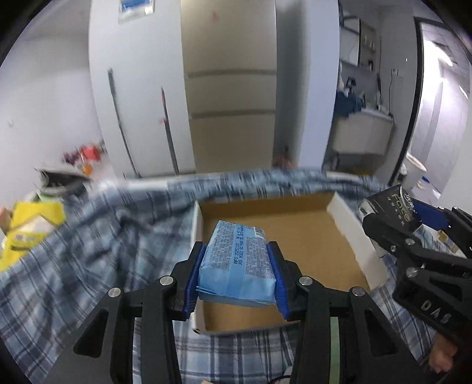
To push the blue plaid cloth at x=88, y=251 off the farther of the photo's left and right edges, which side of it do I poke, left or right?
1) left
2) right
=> 1)
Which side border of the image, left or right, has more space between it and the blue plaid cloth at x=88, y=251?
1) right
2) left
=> 1)
